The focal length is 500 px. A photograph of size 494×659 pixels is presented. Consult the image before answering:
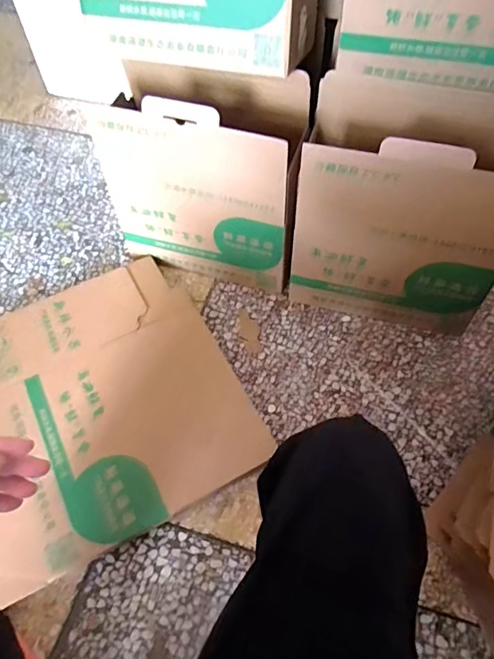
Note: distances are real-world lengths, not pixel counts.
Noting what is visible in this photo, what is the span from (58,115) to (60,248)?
1.826ft

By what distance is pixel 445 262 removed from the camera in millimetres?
900

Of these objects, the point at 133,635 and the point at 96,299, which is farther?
the point at 96,299

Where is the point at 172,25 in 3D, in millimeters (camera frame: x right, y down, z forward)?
(-123, -502, 825)

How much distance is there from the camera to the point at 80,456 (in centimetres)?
90.6

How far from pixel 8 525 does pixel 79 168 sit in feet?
3.199

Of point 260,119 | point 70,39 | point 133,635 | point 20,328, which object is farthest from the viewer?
point 70,39

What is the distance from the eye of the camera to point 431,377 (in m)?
1.014

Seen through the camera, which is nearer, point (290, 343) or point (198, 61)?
point (198, 61)

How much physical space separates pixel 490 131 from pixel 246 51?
1.445 feet

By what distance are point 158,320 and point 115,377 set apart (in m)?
0.156

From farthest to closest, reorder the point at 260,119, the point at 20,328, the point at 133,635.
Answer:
the point at 20,328 > the point at 260,119 > the point at 133,635

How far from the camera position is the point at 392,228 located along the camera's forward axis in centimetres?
86.6

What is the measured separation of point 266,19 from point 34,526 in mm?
901

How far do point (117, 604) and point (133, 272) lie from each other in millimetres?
669

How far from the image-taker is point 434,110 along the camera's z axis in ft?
2.856

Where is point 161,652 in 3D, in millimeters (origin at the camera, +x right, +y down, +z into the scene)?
(-131, 497, 769)

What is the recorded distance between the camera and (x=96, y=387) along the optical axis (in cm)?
96.5

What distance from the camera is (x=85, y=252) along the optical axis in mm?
1233

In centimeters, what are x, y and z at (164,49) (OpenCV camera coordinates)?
(-14.3, -48.5, 86.5)

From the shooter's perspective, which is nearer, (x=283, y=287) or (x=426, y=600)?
(x=426, y=600)

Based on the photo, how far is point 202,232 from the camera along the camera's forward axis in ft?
3.434

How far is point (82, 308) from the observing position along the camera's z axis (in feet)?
3.546
